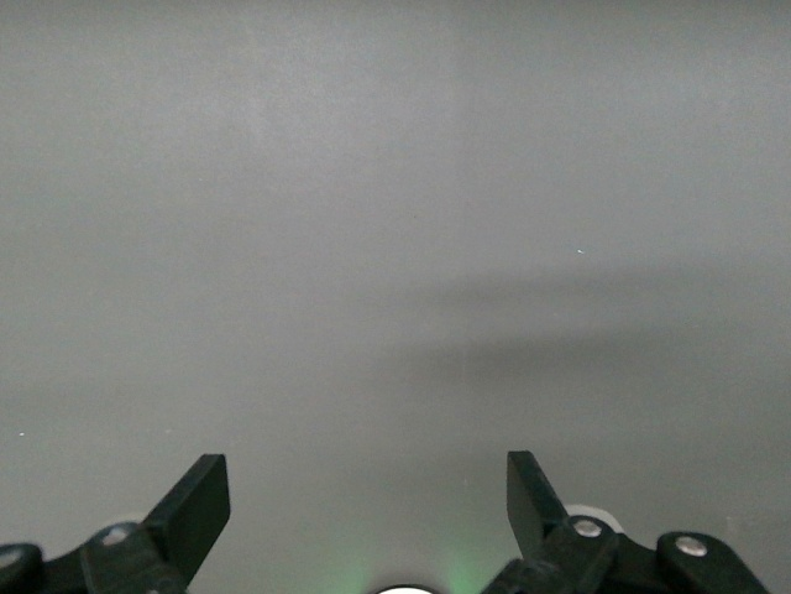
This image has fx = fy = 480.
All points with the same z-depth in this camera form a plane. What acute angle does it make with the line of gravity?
76 degrees
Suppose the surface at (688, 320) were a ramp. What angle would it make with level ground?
0 degrees
